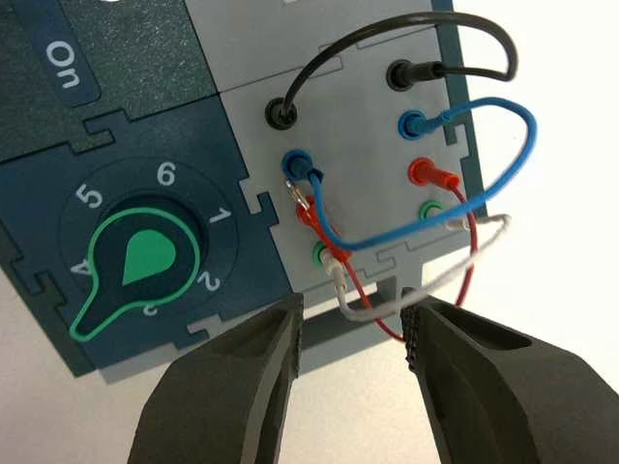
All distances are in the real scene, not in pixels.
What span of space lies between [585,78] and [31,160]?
32.9cm

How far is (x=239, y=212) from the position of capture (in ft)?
0.622

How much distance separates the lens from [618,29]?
267mm

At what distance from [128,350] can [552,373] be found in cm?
18.2

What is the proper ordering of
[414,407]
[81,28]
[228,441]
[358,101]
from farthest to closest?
[414,407] → [358,101] → [81,28] → [228,441]

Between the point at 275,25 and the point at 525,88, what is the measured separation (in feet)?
0.613

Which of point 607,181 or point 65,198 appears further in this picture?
point 607,181

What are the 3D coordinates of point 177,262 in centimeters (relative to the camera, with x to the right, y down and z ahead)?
(-5.3, 1.2, 16.9)

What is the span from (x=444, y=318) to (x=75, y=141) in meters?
0.156

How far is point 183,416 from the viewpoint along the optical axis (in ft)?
0.230

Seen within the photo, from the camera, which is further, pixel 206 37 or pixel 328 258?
pixel 328 258

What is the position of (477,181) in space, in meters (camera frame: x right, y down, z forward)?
(0.087, -0.026, 0.209)

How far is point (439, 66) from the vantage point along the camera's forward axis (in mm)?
155

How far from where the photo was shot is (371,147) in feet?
0.635

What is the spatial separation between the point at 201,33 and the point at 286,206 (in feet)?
0.262

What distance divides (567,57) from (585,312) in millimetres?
218

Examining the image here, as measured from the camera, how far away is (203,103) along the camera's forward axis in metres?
0.174

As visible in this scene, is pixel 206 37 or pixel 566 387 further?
pixel 206 37

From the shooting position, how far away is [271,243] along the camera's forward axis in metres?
0.197

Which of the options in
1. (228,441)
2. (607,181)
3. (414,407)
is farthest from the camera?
(414,407)

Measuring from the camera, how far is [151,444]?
2.74 inches

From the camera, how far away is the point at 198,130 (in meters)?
0.177

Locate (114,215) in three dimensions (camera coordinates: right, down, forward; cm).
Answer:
(-7.4, -0.6, 15.9)
